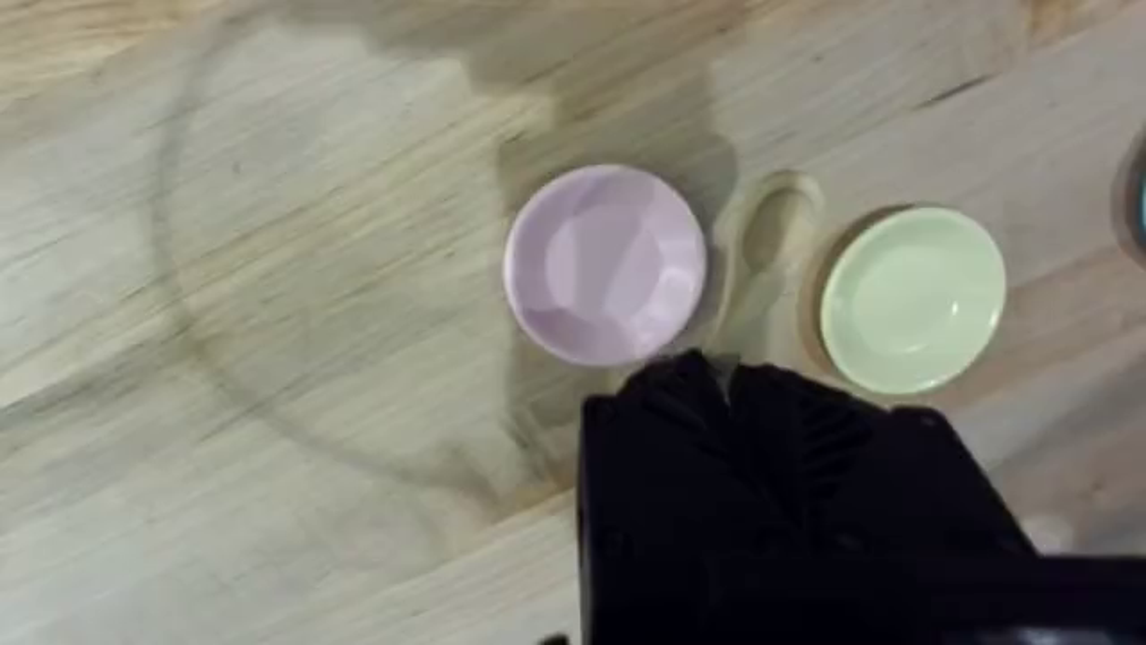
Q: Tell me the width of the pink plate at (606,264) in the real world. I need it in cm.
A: 8.0
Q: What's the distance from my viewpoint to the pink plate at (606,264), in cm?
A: 25.9
